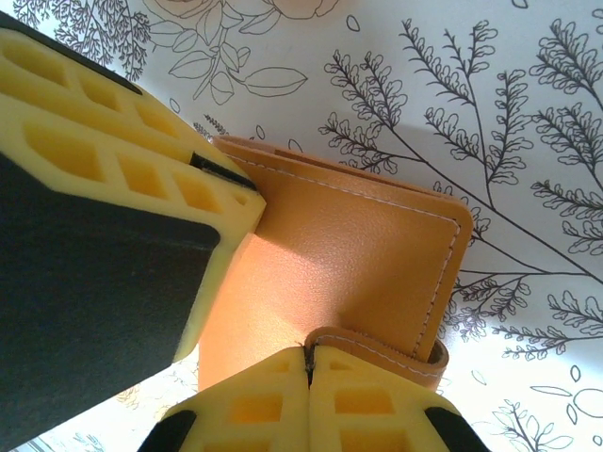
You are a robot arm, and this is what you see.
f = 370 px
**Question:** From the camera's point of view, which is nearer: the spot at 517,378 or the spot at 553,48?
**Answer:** the spot at 553,48

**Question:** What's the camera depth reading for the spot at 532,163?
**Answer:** 8.7 cm

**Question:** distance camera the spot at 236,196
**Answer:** 8.4 cm

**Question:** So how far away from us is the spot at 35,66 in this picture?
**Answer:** 6.7 cm

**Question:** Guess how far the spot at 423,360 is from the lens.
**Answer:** 9.0 cm

